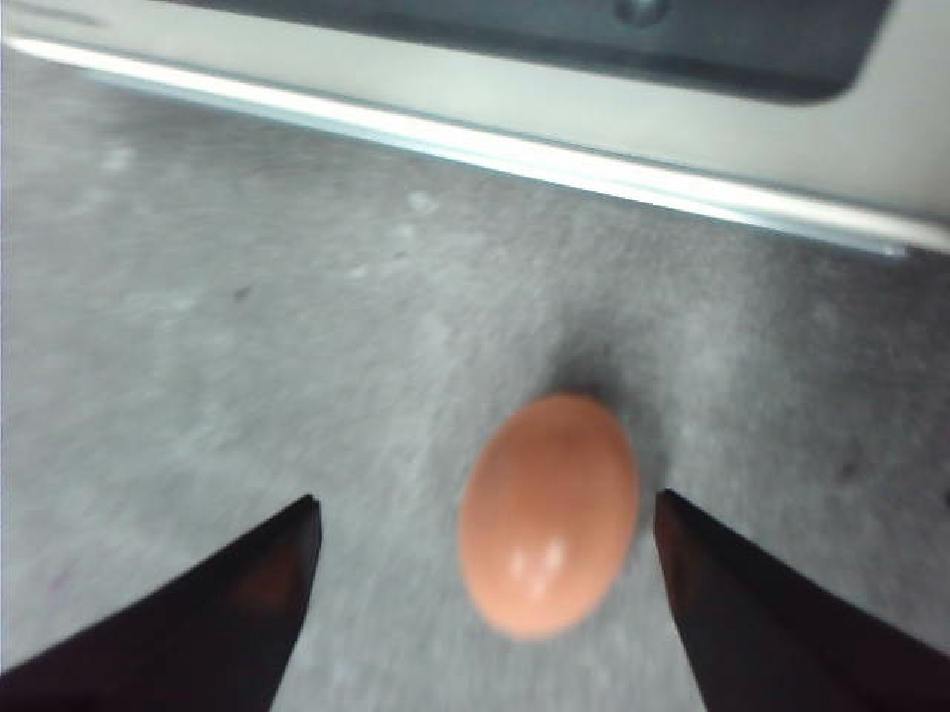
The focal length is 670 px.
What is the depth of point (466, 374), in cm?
20.4
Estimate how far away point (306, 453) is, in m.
0.21
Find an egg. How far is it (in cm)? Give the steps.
Pixel: (552, 490)
Opposite edges: (508, 635), (587, 398)
Size in pixels = √((587 − 508)² + (635 − 398)²) = 250 px
Physical size ≈ 6.0 cm
Distance from the camera = focal length × physical size ÷ size in pixels = 670 × 6.0 ÷ 250 = 16.1 cm
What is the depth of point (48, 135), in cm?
26.4
